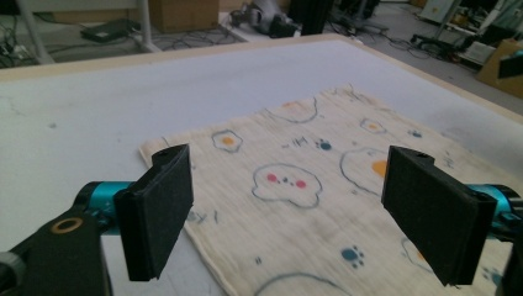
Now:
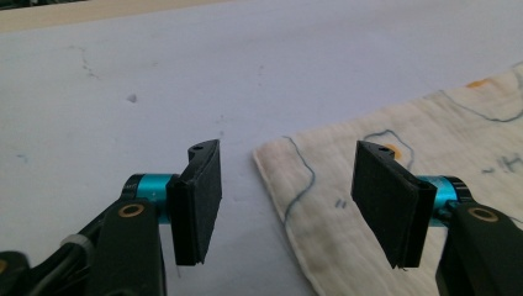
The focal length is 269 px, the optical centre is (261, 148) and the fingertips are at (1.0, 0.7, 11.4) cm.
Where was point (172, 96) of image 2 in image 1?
[83, 123]
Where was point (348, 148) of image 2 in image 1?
[201, 140]
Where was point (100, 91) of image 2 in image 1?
[25, 123]
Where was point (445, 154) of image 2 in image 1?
[262, 140]
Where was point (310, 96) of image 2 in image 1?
[180, 115]
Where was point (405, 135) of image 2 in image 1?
[239, 132]
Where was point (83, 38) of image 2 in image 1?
[10, 91]
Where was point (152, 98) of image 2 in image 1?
[68, 124]
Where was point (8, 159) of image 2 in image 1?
out of view
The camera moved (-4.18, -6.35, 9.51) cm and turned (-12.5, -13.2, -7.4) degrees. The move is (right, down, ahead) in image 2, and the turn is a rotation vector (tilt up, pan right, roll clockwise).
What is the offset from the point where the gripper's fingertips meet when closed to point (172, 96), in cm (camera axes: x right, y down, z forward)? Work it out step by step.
Same point in image 1: (83, 123)
Lens distortion: small
Corrected for the turn = (83, 123) rotated by (12.5, 13.2, 7.4) degrees = (163, 50)
Shift in y = 50 − 96 = -46 px
Pixels from centre = 50 − 148 = -98 px
Depth = (focal length × move down − pixels from centre × move ahead) / shift = (269 × (-6.35) − (-98) × 9.51) / (-46) = (-1708.15 − (-931.98)) / (-46) = -776.17 / (-46) = 16.9 cm
Right of the camera = (x − centre x) × depth / focal length = (172 − 261) × 16.9 / 269 = -5.6 cm
Down from the camera = (y − centre y) × depth / focal length = (96 − 148) × 16.9 / 269 = -3.3 cm
From the fingertips = (right, down, depth) − fingertips = (-5.6, -3.3, 16.9) − (1.0, 0.7, 11.4) = (-6.6, -4.0, 5.5) cm
Is that point where the fingertips would close? no
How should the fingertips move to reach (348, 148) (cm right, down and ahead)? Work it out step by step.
Same point in image 1: (201, 140)
Lens distortion: small
Corrected for the turn = (201, 140) rotated by (12.5, 13.2, 7.4) degrees = (268, 77)
Shift in x = 268 − 348 = -80 px
Pixels from centre = 268 − 261 = 7 px
Depth = (focal length × move right − pixels from centre × move ahead) / shift = (269 × (-4.18) − 7 × 9.51) / (-80) = (-1124.42 − 66.57) / (-80) = -1190.99 / (-80) = 14.9 cm
Right of the camera = (x − centre x) × depth / focal length = (348 − 261) × 14.9 / 269 = 4.8 cm
Down from the camera = (y − centre y) × depth / focal length = (148 − 148) × 14.9 / 269 = 0.0 cm
From the fingertips = (right, down, depth) − fingertips = (4.8, 0.0, 14.9) − (1.0, 0.7, 11.4) = (3.8, -0.7, 3.5) cm
Is that point where the fingertips would close? no
